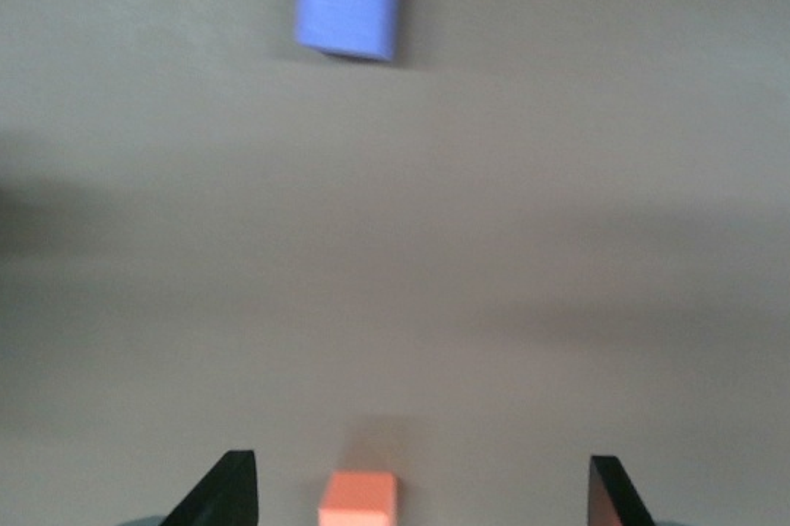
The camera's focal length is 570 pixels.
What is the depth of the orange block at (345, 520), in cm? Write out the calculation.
Real span ~ 7.1 cm
Opposite edges: (319, 519), (396, 523)
Span in the image = sqrt((396 - 319)**2 + (523 - 519)**2) = 77 px
Distance from the camera = focal length * real span / span in the image = 570 * 7.1 / 77 = 52.6 cm
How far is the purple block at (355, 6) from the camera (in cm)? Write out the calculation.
Real span ~ 7.1 cm
Opposite edges: (298, 4), (396, 9)
Span in the image = sqrt((396 - 298)**2 + (9 - 4)**2) = 98 px
Distance from the camera = focal length * real span / span in the image = 570 * 7.1 / 98 = 41.3 cm
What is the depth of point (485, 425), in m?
0.55
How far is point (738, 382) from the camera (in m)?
0.54
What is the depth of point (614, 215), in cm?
49.3
